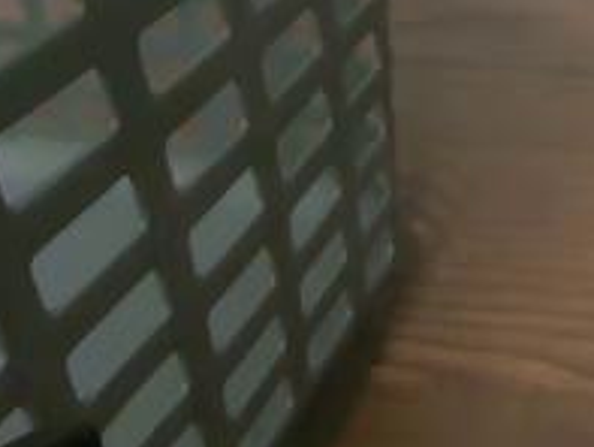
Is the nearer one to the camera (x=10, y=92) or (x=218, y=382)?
(x=10, y=92)

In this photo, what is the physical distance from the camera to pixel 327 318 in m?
0.291

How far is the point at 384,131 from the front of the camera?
0.296 meters

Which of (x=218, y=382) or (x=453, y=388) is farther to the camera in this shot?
(x=453, y=388)

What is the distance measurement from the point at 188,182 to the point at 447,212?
0.210 metres

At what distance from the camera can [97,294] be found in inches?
7.65

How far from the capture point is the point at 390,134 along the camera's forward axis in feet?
0.990

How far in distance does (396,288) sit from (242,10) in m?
0.187

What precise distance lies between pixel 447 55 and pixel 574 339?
22.8cm

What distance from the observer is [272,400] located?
0.271 metres

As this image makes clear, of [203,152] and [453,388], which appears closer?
[203,152]

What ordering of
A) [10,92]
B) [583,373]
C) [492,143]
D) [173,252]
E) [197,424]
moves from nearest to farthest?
[10,92], [173,252], [197,424], [583,373], [492,143]

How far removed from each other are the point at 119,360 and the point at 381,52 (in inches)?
4.66

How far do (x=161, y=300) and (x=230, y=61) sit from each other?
5.1 cm

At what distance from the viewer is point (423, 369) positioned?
34.0cm

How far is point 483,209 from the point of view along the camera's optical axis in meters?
0.404

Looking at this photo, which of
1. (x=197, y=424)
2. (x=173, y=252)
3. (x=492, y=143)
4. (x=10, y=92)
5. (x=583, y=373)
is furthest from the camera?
(x=492, y=143)

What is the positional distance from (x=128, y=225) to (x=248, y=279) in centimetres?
4.9

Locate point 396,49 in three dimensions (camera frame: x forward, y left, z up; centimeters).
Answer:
(53.8, -5.4, 9.5)

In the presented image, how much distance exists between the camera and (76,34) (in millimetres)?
172

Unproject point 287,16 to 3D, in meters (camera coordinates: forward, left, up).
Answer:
(0.229, 0.002, 0.047)

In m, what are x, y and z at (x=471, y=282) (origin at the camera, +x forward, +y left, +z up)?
(0.369, -0.065, -0.023)

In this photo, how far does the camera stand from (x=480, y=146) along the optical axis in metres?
0.442
